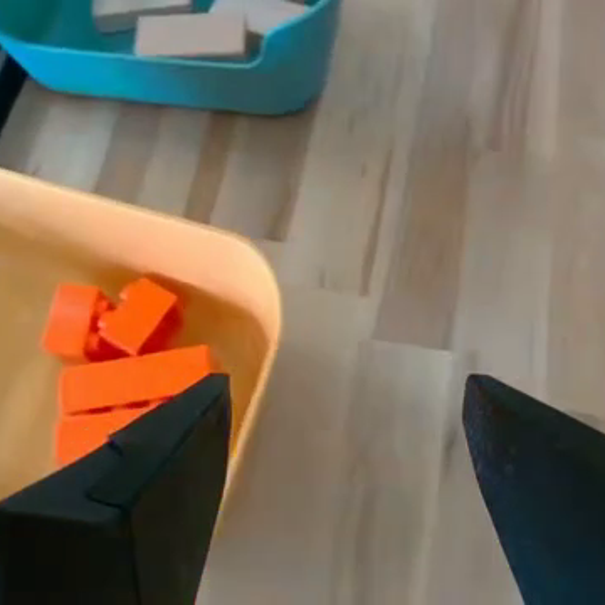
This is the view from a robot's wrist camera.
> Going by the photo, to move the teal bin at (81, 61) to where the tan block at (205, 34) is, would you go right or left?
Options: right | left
right
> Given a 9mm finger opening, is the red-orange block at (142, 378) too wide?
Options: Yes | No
Yes
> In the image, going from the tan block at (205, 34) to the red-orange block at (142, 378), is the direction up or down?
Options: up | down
down
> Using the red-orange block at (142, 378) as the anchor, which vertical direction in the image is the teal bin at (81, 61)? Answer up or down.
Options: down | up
up
